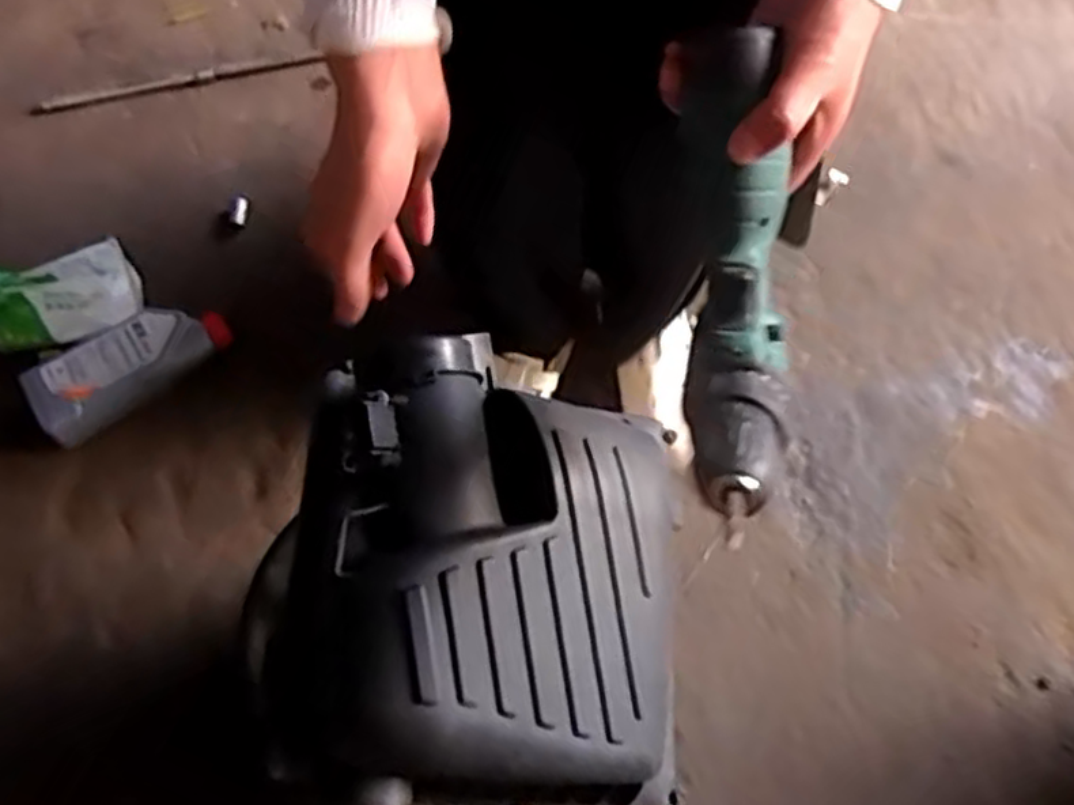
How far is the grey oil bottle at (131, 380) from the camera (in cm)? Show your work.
Endpoints: (39, 428), (220, 316)
True size ≈ 26.0 cm
Size in the image = √((220 - 39)² + (428 - 316)²) = 213 px
Focal length ≈ 930 px
Distance = focal length · true size / size in the image = 930 · 26.0 / 213 = 113.5 cm
